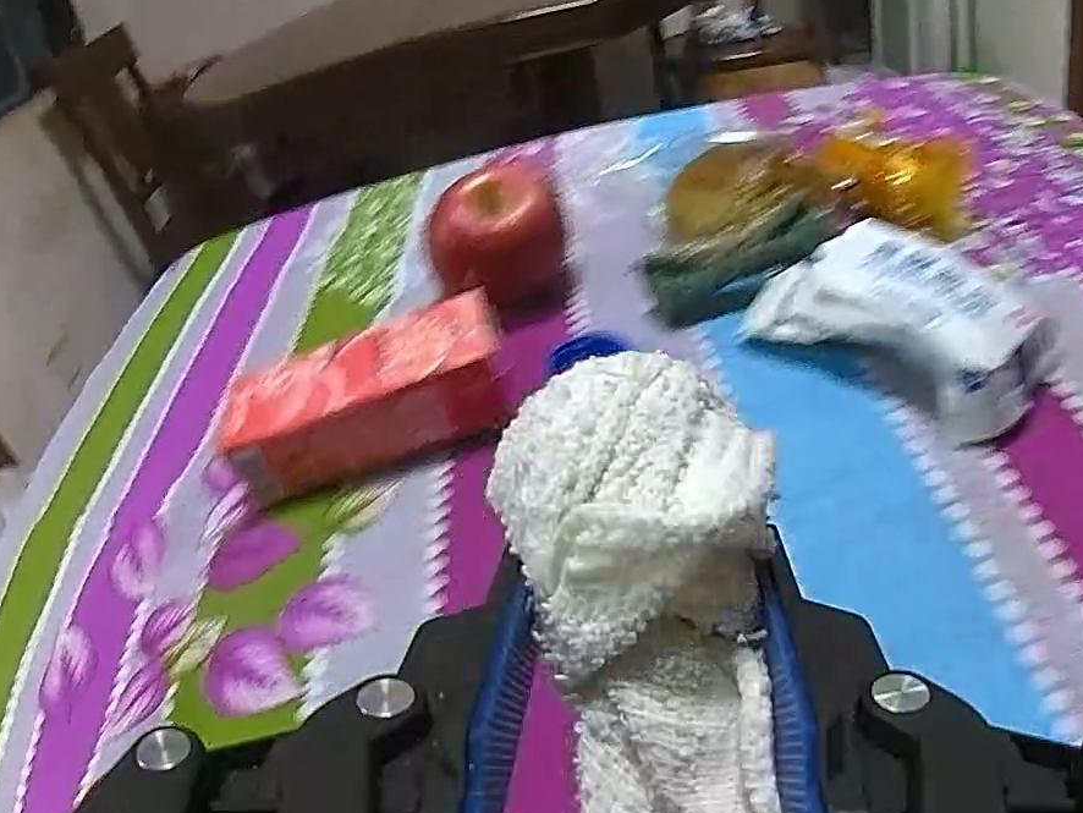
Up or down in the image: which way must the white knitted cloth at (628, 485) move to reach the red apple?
up

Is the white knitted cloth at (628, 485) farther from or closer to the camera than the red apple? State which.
closer

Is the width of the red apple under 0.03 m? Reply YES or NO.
NO

